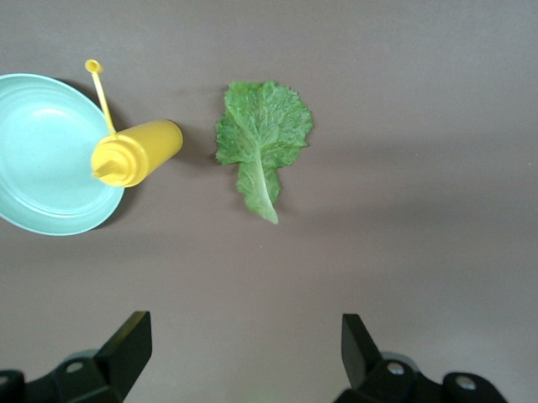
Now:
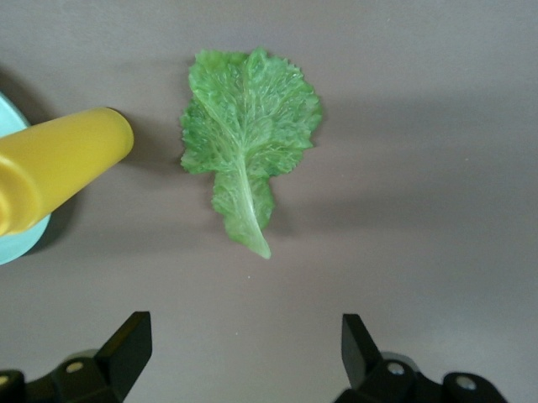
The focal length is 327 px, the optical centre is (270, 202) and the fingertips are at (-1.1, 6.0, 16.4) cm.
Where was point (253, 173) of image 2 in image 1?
[265, 164]
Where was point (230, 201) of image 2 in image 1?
[249, 183]
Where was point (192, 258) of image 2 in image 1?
[219, 230]
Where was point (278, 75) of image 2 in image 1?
[283, 97]
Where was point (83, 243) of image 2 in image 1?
[140, 219]
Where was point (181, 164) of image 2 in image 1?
[216, 157]
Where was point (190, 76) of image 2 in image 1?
[225, 98]
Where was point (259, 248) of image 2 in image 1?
[270, 216]
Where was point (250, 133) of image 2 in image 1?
[264, 136]
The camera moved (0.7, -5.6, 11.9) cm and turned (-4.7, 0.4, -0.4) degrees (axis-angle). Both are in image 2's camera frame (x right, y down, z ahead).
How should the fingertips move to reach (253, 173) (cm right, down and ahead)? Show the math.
Same point in image 1: (265, 164)
Lens distortion: small
Without the rotation = (265, 164) rotated by (4.7, -0.4, 0.4) degrees = (263, 136)
Disparity in y = 136 - 173 = -37 px
Pixels from centre = 136 - 202 = -66 px
Depth = (focal length * move down - pixels from centre * move ahead) / disparity = (327 * (-5.6) - (-66) * 11.9) / (-37) = (-1831.2 - (-785.4)) / (-37) = -1045.8 / (-37) = 28.3 cm
Right of the camera = (x - centre x) * depth / focal length = (253 - 270) * 28.3 / 327 = -1.5 cm
Down from the camera = (y - centre y) * depth / focal length = (173 - 202) * 28.3 / 327 = -2.5 cm
Offset = (right, down, depth) - fingertips = (-1.5, -2.5, 28.3) - (-1.1, 6.0, 16.4) = (-0.4, -8.5, 11.9) cm
Would closing now pinch that exact spot? no
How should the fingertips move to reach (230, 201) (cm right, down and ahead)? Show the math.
Same point in image 1: (249, 183)
Lens distortion: small
Without the rotation = (249, 183) rotated by (4.7, -0.4, 0.4) degrees = (247, 156)
Disparity in y = 156 - 201 = -45 px
Pixels from centre = 156 - 202 = -46 px
Depth = (focal length * move down - pixels from centre * move ahead) / disparity = (327 * (-5.6) - (-46) * 11.9) / (-45) = (-1831.2 - (-547.4)) / (-45) = -1283.8 / (-45) = 28.5 cm
Right of the camera = (x - centre x) * depth / focal length = (230 - 270) * 28.5 / 327 = -3.5 cm
Down from the camera = (y - centre y) * depth / focal length = (201 - 202) * 28.5 / 327 = -0.1 cm
Offset = (right, down, depth) - fingertips = (-3.5, -0.1, 28.5) - (-1.1, 6.0, 16.4) = (-2.4, -6.1, 12.1) cm
Would closing now pinch that exact spot? no
